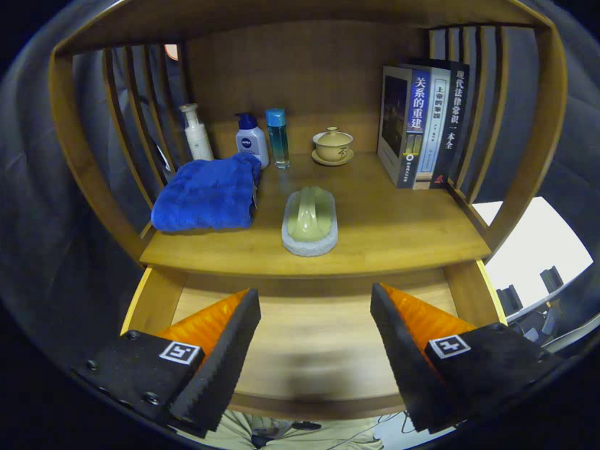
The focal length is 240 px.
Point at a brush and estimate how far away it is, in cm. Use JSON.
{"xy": [309, 221], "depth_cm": 27.1}
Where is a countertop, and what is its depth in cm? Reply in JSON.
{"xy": [394, 234], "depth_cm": 30.4}
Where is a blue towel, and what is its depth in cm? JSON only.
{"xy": [208, 194], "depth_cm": 30.9}
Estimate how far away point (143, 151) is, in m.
0.292
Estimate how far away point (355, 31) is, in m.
0.334
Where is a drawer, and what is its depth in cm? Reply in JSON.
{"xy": [307, 334], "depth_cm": 29.4}
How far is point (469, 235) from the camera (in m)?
0.285
